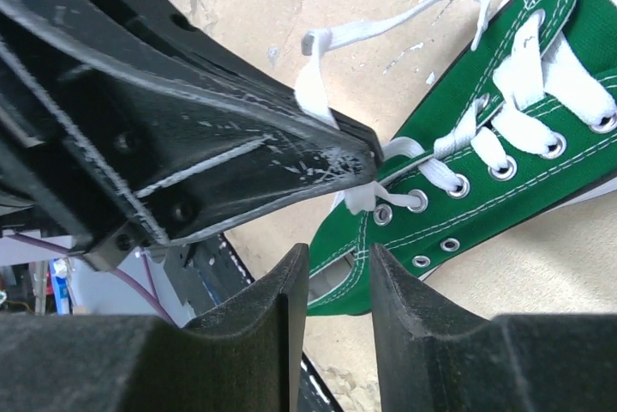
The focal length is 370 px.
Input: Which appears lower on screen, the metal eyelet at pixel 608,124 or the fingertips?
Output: In the image, the fingertips appear lower than the metal eyelet at pixel 608,124.
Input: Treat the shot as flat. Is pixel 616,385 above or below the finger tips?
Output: Pixel 616,385 appears below the finger tips in the shot.
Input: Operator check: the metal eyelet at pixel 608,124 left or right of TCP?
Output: Right!
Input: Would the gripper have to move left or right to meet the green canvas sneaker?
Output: That's right.
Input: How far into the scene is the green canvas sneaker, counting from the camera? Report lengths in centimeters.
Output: Maybe 12.4 cm.
